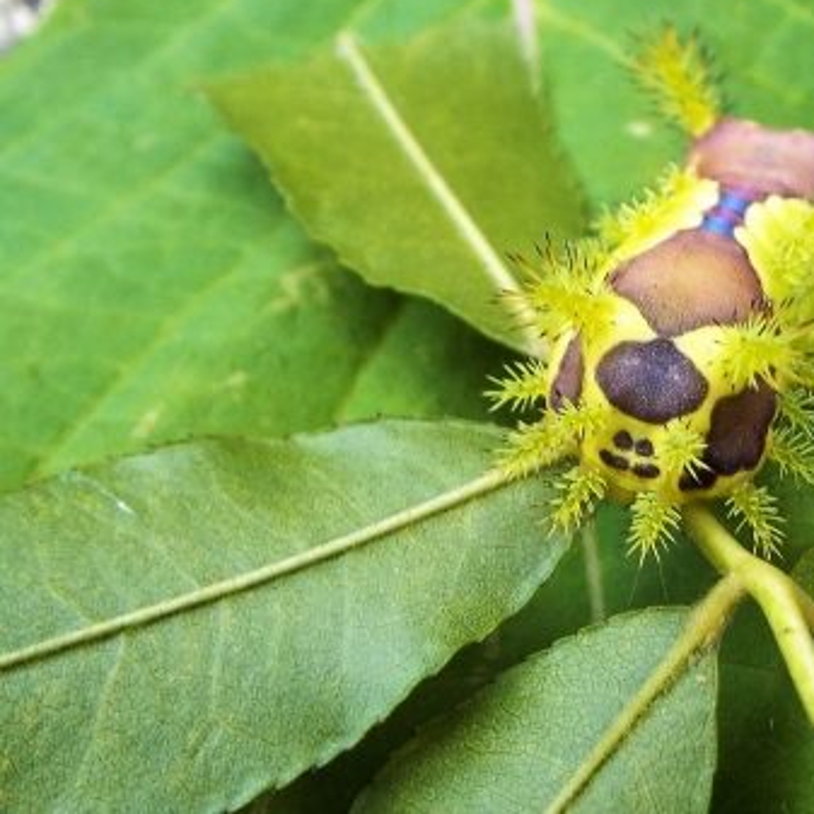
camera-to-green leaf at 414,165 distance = 10.6 cm
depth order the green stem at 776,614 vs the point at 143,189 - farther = The point at 143,189
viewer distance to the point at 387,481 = 9.0 cm
